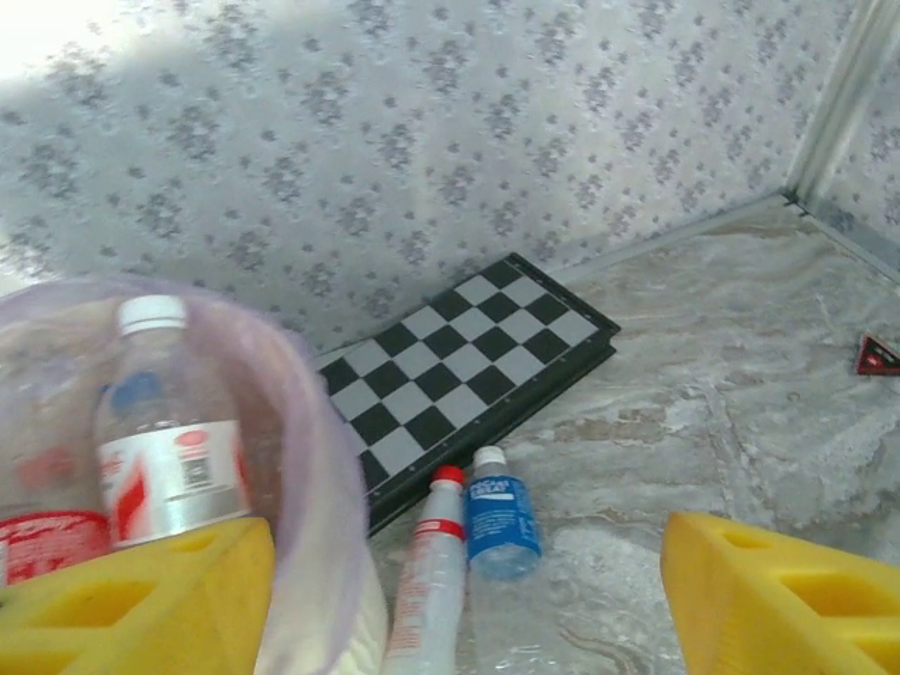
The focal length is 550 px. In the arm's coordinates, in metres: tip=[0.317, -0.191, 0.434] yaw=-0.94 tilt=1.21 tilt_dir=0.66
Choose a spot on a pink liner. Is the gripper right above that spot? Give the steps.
Pink liner: pixel (301, 423)
Where the gripper would land: below the picture
Offset right in the picture ≈ -0.081 m
Offset up in the picture ≈ 0.106 m
Picture right, in the arm's axes = (cos(yaw), sin(yaw)) = (cos(-0.94), sin(-0.94)) = (0.590, -0.808)
Picture up, in the arm's axes = (-sin(yaw), cos(yaw)) = (0.808, 0.590)
Move = offset right × picture right + offset up × picture up = -0.081 × (0.590, -0.808) + 0.106 × (0.808, 0.590) = (0.038, 0.128) m
Goal = tip + move = (0.317, -0.191) + (0.038, 0.128) = (0.355, -0.063) m
Distance to move = √(0.038² + 0.128²) = 0.134 m
Lined up (within 0.02 m)? 0.134 ≥ 0.02, so no
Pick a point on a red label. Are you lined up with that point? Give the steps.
Red label: pixel (54, 544)
Where the gripper would land: below the picture
Offset right in the picture ≈ -0.194 m
Offset up in the picture ≈ 0.062 m
Picture right, in the arm's axes = (cos(yaw), sin(yaw)) = (cos(-0.94), sin(-0.94)) = (0.590, -0.808)
Picture up, in the arm's axes = (-sin(yaw), cos(yaw)) = (0.808, 0.590)
Move = offset right × picture right + offset up × picture up = -0.194 × (0.590, -0.808) + 0.062 × (0.808, 0.590) = (-0.064, 0.193) m
Goal = tip + move = (0.317, -0.191) + (-0.064, 0.193) = (0.253, 0.002) m
Distance to move = √((-0.064)² + 0.193²) = 0.203 m
Lined up (within 0.02 m)? 0.203 ≥ 0.02, so no
